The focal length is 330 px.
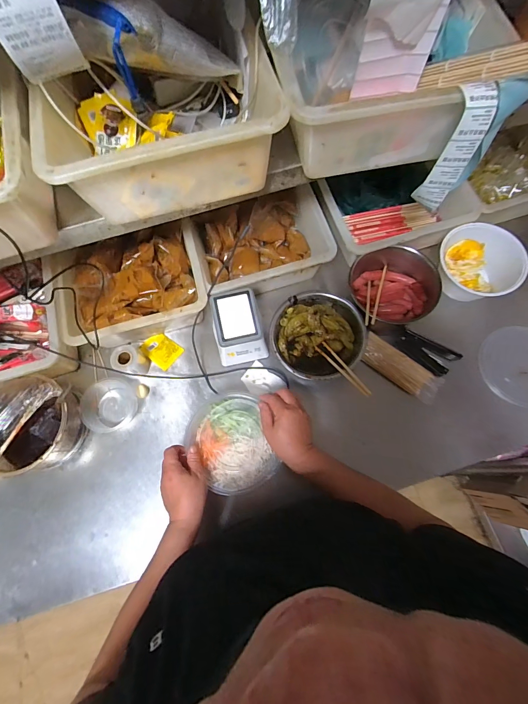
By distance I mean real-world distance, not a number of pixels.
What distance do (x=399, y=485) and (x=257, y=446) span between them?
328 millimetres

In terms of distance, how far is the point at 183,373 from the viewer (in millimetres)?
686

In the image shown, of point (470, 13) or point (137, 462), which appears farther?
point (137, 462)

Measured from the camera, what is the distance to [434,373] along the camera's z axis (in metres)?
0.648

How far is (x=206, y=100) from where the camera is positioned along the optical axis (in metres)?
0.499

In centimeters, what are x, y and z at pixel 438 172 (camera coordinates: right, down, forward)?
(22.1, -22.7, 41.6)

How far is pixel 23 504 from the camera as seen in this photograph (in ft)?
2.046

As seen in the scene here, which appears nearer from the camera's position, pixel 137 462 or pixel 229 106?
pixel 229 106

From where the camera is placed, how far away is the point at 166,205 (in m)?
0.440

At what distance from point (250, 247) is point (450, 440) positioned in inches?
38.47

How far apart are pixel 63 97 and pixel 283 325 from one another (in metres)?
0.475

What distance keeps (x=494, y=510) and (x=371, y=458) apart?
63.2 cm

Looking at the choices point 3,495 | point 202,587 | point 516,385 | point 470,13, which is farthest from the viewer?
point 516,385

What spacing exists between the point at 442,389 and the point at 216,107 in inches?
41.91

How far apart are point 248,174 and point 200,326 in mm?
339

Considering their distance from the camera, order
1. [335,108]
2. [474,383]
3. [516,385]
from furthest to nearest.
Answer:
[474,383] > [516,385] > [335,108]

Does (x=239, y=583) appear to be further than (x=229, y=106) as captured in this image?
Yes

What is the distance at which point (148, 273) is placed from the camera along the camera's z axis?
25.13 inches

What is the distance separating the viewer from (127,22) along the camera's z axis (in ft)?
0.948

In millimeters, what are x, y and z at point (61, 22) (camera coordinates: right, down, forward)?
(-165, -267, 266)

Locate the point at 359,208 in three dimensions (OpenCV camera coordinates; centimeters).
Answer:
(22.0, -33.2, 75.8)

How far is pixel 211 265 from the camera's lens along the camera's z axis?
2.348 feet

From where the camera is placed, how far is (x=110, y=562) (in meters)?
0.588
